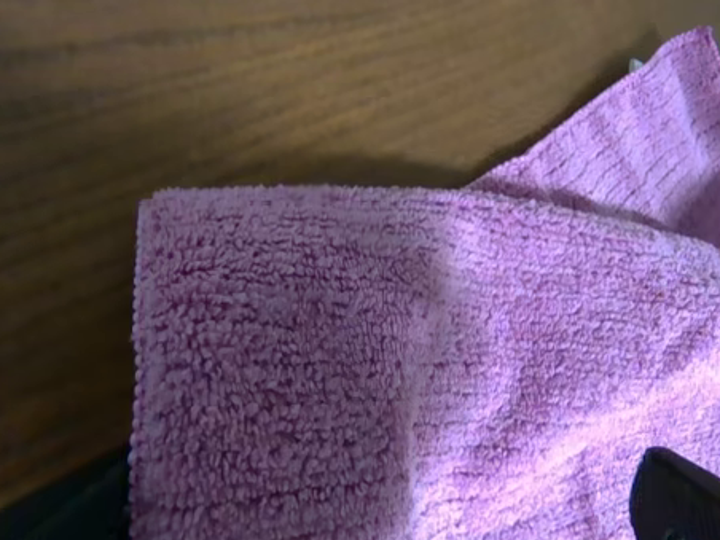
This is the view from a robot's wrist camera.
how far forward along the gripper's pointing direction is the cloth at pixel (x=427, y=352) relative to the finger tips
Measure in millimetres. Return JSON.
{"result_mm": 35}
